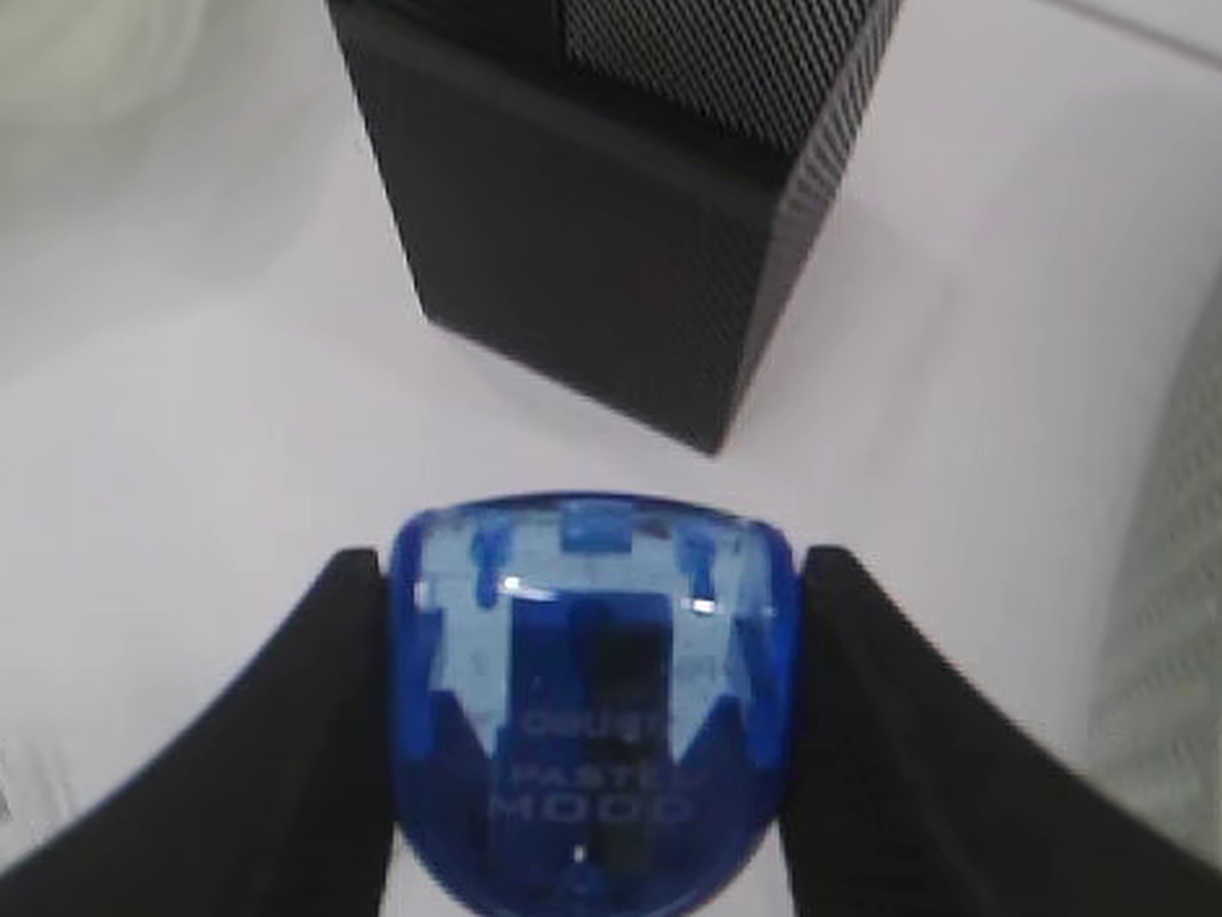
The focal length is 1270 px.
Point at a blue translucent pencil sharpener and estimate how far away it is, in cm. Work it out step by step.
Position in the image: (591, 711)
Opposite edges: (394, 718), (788, 718)
Size in the image = 788 - 394 = 394 px
Real size ≈ 3.2 cm
Distance from the camera = focal length * real size / size in the image = 1270 * 3.2 / 394 = 10.3 cm
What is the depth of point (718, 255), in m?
0.19
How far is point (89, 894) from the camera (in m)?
0.07
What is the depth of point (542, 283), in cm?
22.9
